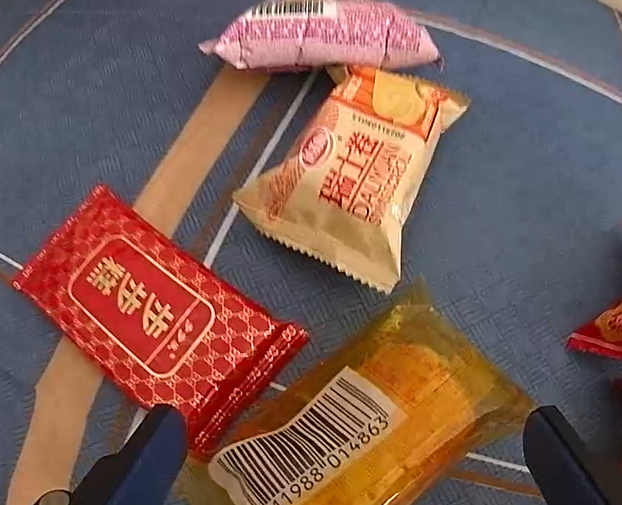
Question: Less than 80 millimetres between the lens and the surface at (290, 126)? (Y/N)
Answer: N.

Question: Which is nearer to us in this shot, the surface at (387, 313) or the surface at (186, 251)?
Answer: The surface at (387, 313).

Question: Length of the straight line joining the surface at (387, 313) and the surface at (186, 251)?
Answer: 85 millimetres.

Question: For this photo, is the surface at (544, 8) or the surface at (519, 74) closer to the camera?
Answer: The surface at (519, 74).

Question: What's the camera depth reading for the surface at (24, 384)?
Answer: 146 millimetres.

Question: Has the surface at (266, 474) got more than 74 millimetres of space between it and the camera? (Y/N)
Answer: Y.

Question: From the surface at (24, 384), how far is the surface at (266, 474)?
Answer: 115 millimetres.

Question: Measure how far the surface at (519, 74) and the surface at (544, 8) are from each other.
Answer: 106 millimetres.

